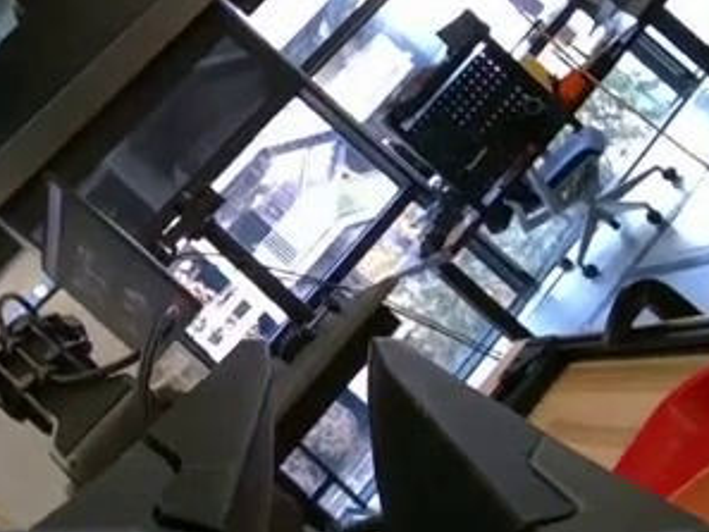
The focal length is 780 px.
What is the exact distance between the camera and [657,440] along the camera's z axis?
22.34 inches

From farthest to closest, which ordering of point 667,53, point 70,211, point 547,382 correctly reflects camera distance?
point 667,53 > point 70,211 > point 547,382

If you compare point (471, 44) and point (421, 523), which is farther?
point (471, 44)

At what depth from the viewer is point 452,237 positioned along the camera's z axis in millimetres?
2672

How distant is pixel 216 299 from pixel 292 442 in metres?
2.050

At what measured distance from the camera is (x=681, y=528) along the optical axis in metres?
0.062

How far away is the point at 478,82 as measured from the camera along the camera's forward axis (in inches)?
99.50

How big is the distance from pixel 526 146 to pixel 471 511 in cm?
259.8

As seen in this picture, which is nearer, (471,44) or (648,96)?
(471,44)

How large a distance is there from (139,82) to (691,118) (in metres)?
2.548

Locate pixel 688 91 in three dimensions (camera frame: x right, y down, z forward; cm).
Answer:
(153.9, -81.7, 380.4)

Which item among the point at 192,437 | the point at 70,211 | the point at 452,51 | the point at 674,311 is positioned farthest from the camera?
the point at 452,51

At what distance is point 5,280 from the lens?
2.961 m

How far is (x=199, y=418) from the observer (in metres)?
0.077

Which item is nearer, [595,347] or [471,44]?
[595,347]

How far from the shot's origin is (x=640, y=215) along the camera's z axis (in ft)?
12.367

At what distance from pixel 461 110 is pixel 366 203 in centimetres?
95.0

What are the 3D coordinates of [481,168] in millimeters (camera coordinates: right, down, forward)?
(397, -316, 2557)

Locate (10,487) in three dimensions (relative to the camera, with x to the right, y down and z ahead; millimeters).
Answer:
(-1321, 857, 2863)

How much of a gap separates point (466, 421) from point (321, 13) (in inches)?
141.59

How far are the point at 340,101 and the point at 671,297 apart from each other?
2861 mm

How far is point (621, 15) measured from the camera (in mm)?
3235

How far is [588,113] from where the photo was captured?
3.685 metres
